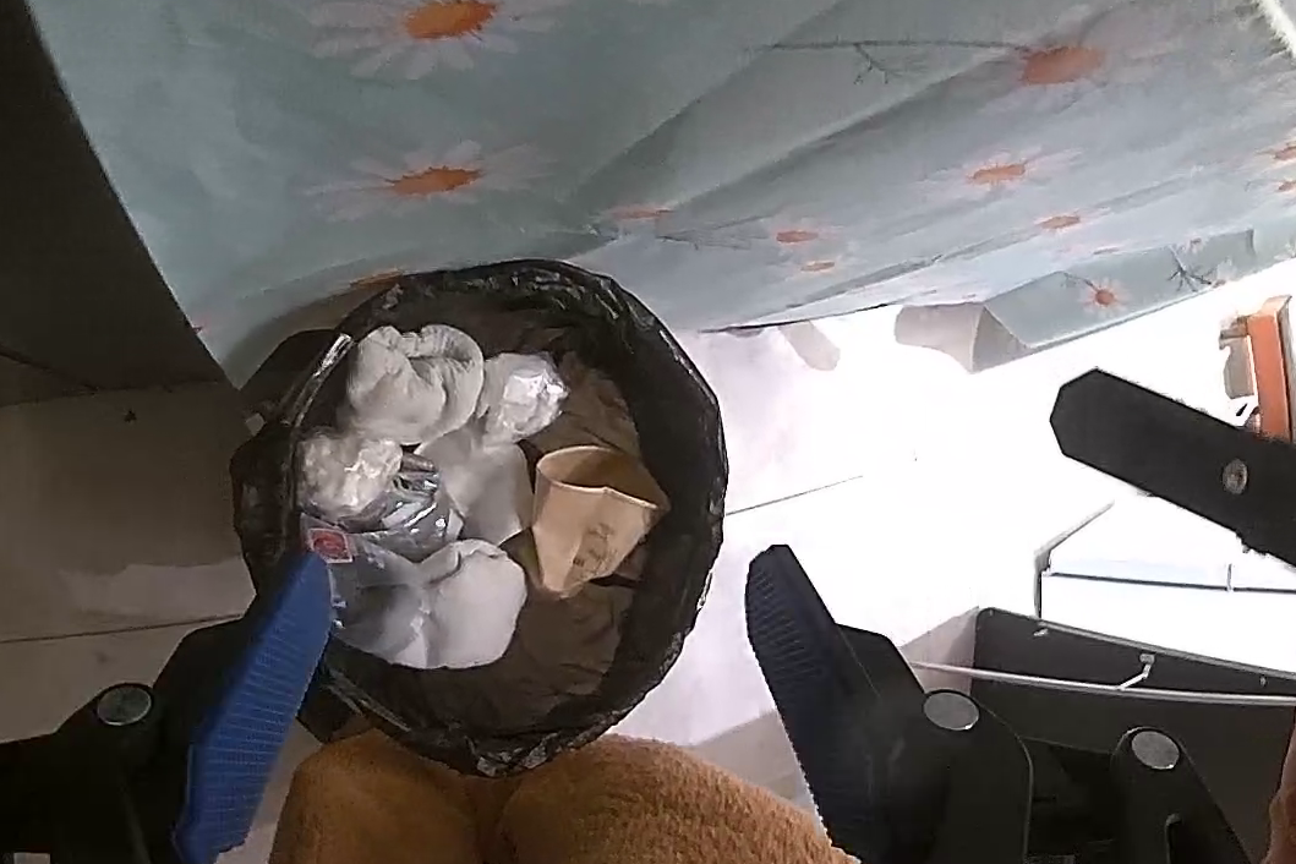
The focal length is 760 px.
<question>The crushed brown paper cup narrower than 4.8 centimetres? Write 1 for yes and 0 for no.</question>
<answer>0</answer>
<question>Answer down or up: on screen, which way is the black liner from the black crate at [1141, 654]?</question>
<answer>Up</answer>
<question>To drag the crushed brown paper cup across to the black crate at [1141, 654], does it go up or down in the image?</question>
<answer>Down</answer>
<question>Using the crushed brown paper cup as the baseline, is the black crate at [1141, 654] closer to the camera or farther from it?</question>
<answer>Farther</answer>
